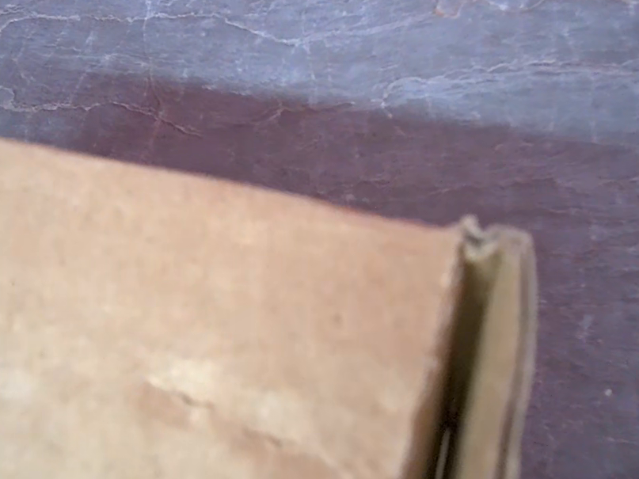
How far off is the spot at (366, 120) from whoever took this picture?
about 27.8 centimeters
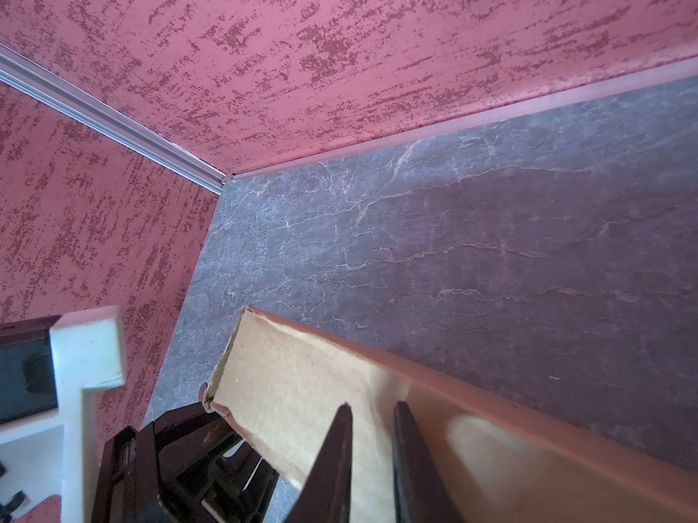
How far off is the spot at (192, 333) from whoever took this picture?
about 51.8 centimeters
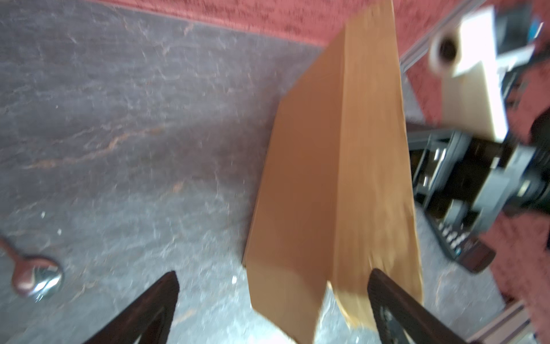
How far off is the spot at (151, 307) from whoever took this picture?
about 7.5 centimeters
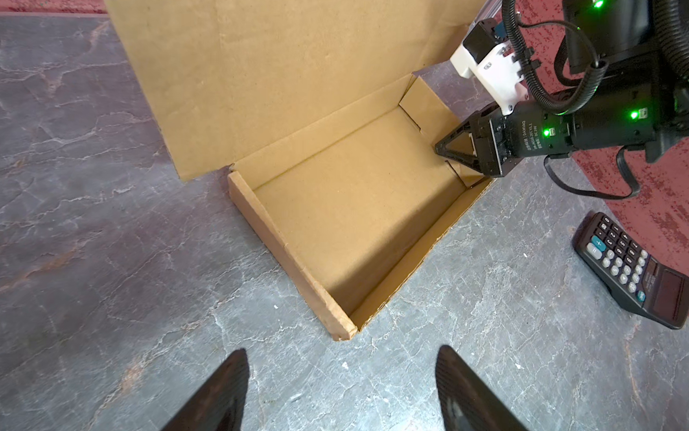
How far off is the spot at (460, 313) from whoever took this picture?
about 30.6 centimeters
